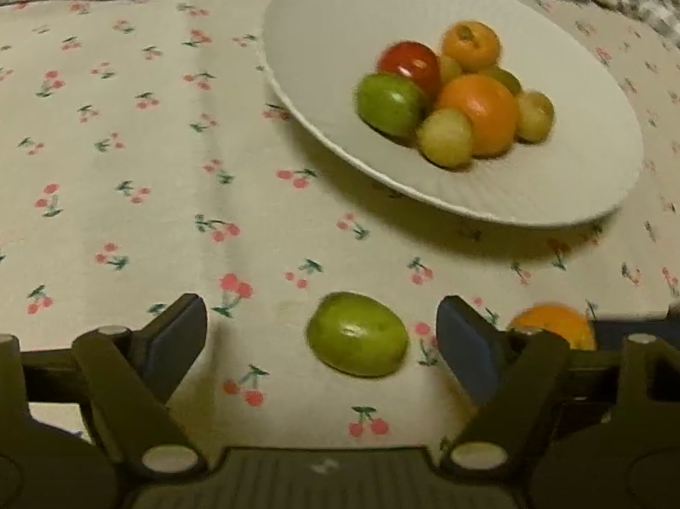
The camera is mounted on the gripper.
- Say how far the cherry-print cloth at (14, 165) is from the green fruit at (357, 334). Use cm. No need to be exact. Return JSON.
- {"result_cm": 17}
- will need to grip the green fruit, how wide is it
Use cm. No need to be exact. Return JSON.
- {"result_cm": 4}
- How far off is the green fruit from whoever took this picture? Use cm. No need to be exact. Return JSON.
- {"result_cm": 17}
